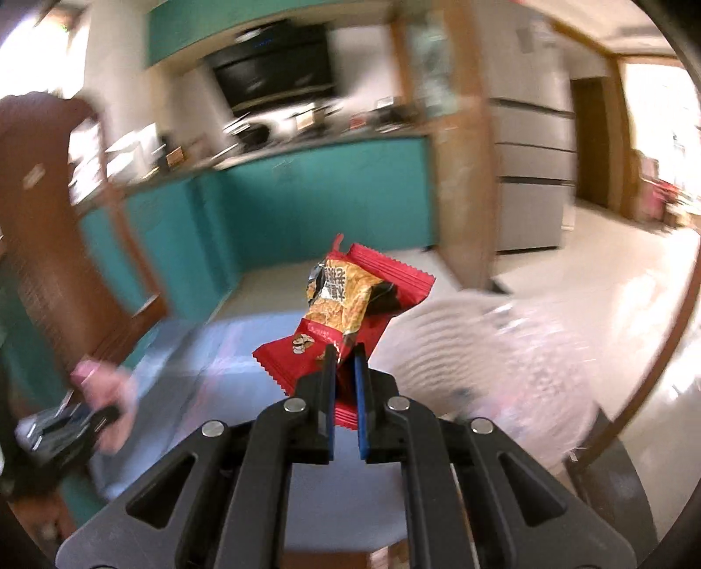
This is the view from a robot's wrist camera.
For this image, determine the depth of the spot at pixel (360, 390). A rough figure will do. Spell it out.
nine centimetres
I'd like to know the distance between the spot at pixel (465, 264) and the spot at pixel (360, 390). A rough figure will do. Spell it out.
one hundred twenty-five centimetres
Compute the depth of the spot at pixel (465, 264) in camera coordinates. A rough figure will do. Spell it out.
one hundred twenty centimetres
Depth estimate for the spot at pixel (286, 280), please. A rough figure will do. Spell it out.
one hundred sixty-three centimetres
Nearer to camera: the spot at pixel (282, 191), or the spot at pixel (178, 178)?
the spot at pixel (178, 178)
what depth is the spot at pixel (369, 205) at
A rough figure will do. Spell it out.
one hundred fifty-six centimetres
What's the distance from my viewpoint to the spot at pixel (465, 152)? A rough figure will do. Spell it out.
ninety-five centimetres
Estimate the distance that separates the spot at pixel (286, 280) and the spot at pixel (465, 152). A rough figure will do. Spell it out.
one hundred twenty-two centimetres
